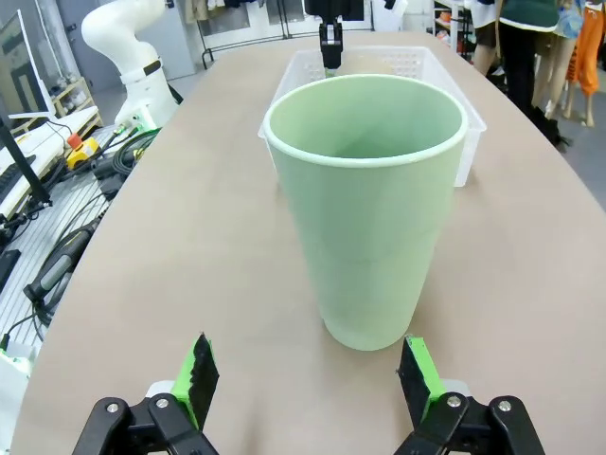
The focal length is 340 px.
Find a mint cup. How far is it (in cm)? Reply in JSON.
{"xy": [366, 146], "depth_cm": 18.5}
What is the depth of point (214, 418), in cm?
20.8
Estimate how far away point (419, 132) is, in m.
0.16
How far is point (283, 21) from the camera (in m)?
3.30
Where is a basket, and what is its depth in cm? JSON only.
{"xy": [413, 62], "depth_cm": 47.1}
